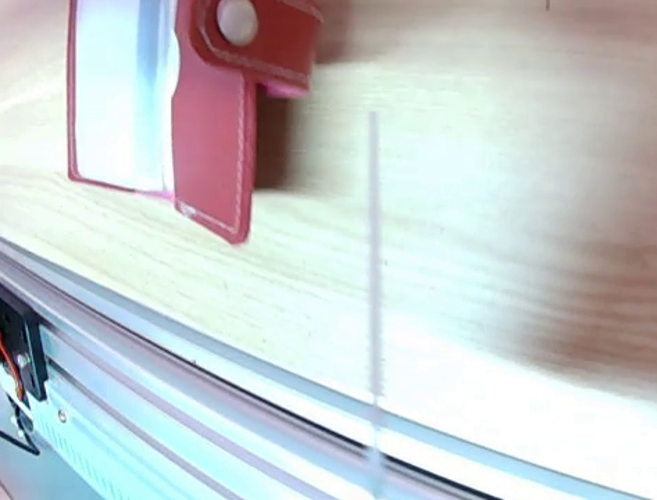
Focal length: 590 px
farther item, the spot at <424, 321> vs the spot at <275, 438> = the spot at <275, 438>
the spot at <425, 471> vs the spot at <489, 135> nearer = the spot at <489, 135>
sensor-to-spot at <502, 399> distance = 0.15 m
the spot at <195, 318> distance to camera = 0.23 m
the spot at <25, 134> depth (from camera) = 0.32 m
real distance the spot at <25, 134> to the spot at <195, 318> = 0.19 m
